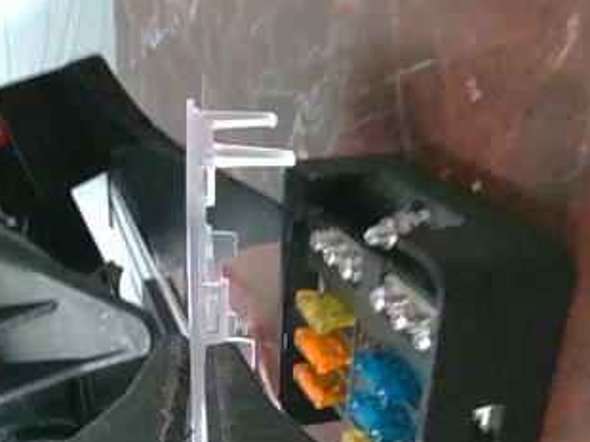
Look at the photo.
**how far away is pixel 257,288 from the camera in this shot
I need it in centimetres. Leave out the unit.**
36.3

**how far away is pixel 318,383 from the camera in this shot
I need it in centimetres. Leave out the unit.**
22.0

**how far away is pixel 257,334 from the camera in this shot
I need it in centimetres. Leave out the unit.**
37.1

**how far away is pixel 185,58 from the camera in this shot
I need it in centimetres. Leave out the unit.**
44.0

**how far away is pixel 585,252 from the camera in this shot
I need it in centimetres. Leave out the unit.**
16.0

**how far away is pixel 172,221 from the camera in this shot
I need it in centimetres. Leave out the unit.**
29.8

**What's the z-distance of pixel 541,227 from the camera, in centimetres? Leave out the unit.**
17.1

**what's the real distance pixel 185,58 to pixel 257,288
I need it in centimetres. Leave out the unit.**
15.6

